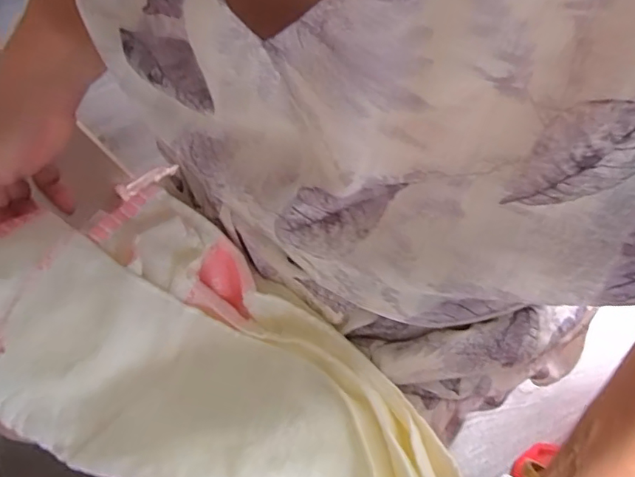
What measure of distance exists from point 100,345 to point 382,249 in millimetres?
254

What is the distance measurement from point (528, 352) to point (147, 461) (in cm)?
25.8

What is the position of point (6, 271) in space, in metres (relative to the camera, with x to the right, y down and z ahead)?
(-0.212, 0.023, 0.381)

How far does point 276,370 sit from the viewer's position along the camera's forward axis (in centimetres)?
36.6

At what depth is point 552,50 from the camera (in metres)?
0.128

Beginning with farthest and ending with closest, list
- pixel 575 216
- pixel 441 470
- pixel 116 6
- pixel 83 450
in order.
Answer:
pixel 83 450, pixel 441 470, pixel 116 6, pixel 575 216

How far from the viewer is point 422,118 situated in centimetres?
16.1

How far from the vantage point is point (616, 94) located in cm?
12.5

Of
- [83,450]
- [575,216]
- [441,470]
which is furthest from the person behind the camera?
[83,450]

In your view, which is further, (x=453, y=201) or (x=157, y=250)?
(x=157, y=250)

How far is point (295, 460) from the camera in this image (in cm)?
33.8

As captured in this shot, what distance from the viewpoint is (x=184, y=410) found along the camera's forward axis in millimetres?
361

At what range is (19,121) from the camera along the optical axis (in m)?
0.362

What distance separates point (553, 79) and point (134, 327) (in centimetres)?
32.0

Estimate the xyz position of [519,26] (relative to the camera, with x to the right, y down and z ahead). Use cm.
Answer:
(5.1, -5.3, 12.7)

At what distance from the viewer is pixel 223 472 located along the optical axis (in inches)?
13.23

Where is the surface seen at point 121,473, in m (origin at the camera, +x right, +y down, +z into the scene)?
(-0.126, 0.154, 0.349)

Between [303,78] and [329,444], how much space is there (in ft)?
0.838

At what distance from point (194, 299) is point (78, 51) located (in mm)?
187

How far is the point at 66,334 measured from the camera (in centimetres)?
37.1

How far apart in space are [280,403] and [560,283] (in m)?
0.236

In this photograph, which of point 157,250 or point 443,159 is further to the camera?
point 157,250

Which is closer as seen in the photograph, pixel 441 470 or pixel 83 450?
pixel 441 470
